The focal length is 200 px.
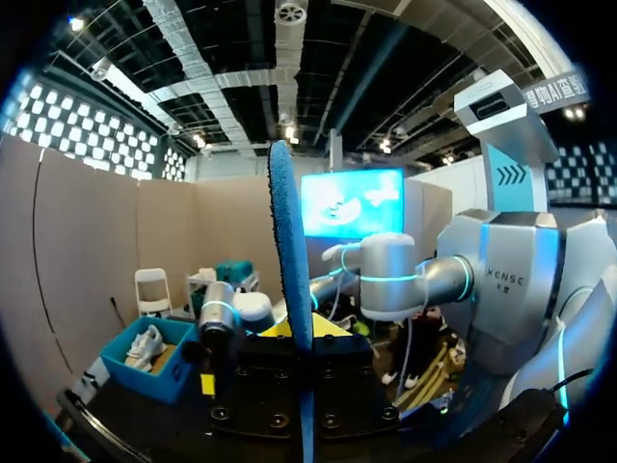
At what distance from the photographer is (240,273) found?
6.717ft

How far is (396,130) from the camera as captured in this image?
5.422 metres

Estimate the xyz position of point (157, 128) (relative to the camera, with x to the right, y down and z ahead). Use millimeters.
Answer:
(-5138, -3697, 4877)

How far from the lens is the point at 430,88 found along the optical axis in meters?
3.326

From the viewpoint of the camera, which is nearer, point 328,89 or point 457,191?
point 457,191

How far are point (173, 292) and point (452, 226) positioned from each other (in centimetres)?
304.9

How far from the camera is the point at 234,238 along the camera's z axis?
8.204ft

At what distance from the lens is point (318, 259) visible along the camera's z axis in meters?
2.191

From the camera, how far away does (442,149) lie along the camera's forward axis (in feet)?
18.657

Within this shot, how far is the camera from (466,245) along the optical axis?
0.416 m

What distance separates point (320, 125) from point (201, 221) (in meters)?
5.224

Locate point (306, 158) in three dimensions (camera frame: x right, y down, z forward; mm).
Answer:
(-33, -2897, 7249)

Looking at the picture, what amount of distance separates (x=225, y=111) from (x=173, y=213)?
3.814 meters

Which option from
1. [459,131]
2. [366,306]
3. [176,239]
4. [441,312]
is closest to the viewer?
[366,306]

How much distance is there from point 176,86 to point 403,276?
5381mm

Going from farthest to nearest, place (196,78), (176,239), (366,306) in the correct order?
1. (196,78)
2. (176,239)
3. (366,306)

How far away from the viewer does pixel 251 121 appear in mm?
5820

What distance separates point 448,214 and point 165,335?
11.149ft

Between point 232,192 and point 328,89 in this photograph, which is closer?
point 232,192

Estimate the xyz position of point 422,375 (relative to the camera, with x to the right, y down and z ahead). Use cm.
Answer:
(105.8, 127.4, 131.5)

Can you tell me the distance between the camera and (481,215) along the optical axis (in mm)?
386

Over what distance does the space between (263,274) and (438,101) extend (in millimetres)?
5608

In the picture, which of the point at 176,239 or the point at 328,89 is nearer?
the point at 176,239
